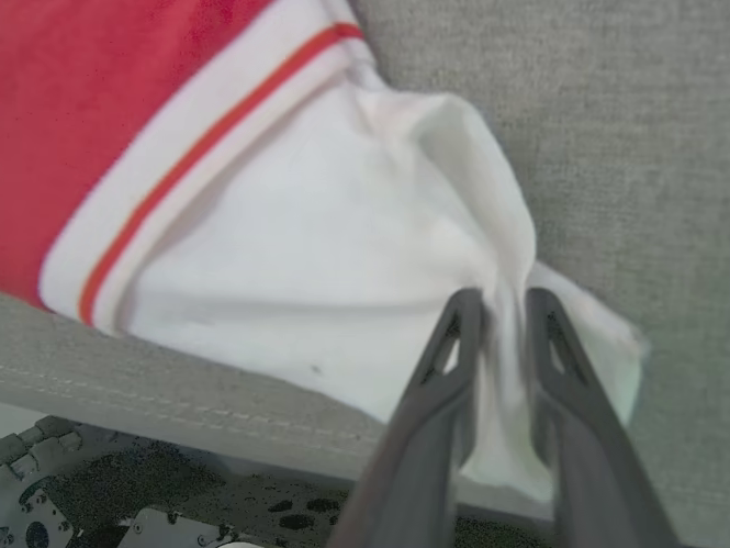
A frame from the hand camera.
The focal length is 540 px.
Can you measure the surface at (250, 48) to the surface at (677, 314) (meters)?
roughly 0.107 m
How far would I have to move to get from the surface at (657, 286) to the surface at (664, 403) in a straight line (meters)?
roughly 0.024 m
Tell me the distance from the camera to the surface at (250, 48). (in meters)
roughly 0.126 m
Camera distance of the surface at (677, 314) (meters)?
roughly 0.094 m
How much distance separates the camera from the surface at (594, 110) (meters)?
roughly 0.099 m
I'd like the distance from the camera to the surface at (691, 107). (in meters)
roughly 0.091 m
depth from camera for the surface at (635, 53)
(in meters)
roughly 0.095 m
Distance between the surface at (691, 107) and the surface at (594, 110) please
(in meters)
roughly 0.018 m
